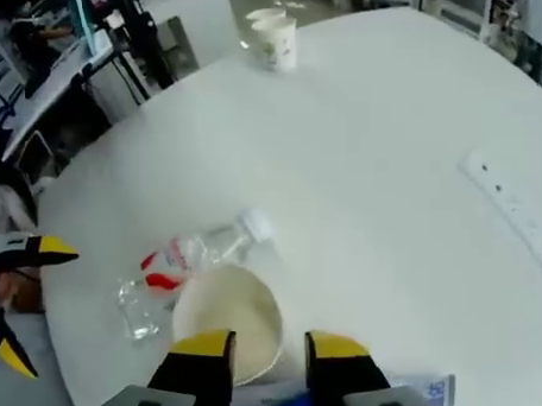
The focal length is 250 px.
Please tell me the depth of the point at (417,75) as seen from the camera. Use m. 0.346 m
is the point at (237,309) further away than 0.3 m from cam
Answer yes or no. No
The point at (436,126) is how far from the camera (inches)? 11.1 in
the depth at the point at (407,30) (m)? 0.455 m
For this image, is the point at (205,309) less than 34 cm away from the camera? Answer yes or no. Yes
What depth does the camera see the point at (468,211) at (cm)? 21.7 cm
